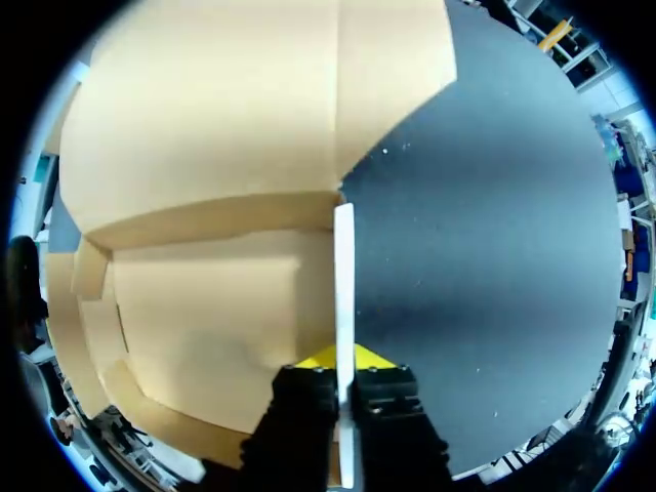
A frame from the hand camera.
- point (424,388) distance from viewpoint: 110mm
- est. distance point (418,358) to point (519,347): 88mm
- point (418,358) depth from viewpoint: 109mm
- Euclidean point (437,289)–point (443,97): 133mm
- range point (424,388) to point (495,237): 104mm
